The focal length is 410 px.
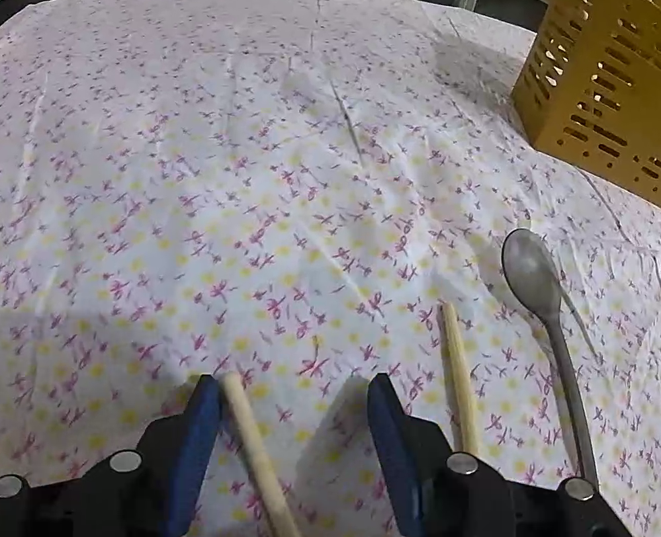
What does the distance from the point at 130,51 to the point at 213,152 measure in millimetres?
144

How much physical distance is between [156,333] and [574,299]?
178 millimetres

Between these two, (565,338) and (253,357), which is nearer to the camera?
(253,357)

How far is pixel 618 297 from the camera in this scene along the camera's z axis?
0.175m

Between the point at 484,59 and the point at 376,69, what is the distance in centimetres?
13.1

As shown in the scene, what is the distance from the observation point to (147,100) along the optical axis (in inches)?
7.87

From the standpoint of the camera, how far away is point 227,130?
0.191 metres

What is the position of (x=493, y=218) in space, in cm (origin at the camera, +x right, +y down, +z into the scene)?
(7.9, -2.4, 18.6)

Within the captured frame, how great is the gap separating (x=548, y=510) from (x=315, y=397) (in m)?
0.079

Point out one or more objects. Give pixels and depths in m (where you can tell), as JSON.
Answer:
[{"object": "yellow slotted holder", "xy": [630, 83]}, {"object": "flowered tablecloth", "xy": [174, 194], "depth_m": 0.162}, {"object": "metal spoon", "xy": [537, 288], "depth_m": 0.162}, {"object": "wooden chopstick", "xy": [285, 518], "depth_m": 0.100}]

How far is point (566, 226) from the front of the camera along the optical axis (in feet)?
0.644

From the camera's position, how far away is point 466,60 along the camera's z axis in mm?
298

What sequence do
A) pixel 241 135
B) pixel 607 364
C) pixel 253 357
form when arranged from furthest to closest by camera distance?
1. pixel 241 135
2. pixel 607 364
3. pixel 253 357

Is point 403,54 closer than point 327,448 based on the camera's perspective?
No

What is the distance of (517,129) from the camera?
24.6cm

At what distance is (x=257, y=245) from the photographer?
0.155 m

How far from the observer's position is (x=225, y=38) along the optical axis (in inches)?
10.03

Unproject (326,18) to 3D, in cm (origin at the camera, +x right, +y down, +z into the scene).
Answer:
(0.1, -21.3, 30.2)
